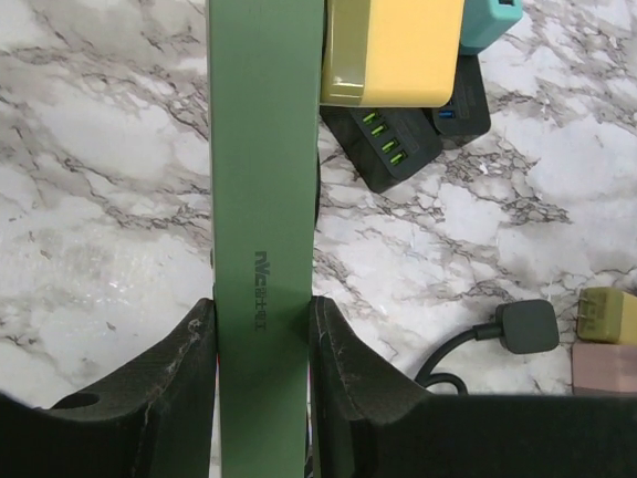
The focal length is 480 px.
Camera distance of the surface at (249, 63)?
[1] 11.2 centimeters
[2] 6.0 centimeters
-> 1
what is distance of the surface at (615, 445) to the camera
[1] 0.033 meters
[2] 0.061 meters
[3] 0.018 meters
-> 1
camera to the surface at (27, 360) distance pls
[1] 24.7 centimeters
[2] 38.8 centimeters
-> 1
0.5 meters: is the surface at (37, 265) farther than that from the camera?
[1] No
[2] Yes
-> 1
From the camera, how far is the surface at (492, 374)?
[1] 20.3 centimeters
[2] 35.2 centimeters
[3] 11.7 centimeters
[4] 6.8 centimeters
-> 2
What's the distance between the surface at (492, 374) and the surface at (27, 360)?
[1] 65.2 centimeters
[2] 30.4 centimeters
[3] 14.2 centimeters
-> 2
